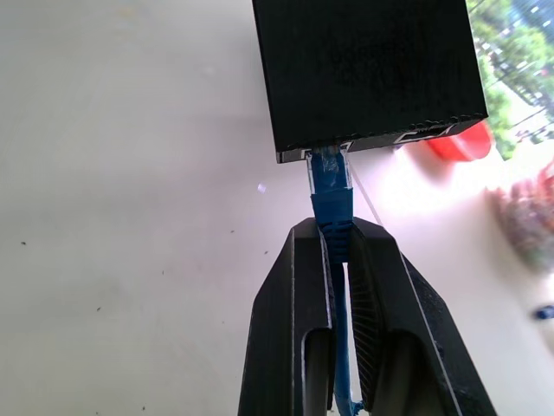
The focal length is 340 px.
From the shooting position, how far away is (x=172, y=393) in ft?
0.463

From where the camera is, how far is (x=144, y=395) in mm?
134

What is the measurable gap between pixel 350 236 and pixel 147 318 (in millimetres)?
103

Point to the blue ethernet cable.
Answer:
(331,200)

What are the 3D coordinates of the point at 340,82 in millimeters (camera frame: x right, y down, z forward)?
(17, -31, 84)

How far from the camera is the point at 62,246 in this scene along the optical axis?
0.140 meters

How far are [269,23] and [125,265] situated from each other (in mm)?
118

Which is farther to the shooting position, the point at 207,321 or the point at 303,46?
the point at 207,321

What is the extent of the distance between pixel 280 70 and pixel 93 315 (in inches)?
4.68

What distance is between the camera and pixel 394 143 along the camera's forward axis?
0.092m

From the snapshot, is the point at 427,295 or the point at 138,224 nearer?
the point at 427,295

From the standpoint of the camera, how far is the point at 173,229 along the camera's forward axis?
0.175 metres

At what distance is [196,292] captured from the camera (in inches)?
6.57

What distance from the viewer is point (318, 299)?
0.066 meters

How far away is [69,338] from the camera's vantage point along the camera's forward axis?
128 mm

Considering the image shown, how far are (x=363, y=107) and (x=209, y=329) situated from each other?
125 millimetres

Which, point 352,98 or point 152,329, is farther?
point 152,329

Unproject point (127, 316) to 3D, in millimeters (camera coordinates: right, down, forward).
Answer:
(-61, 46, 144)
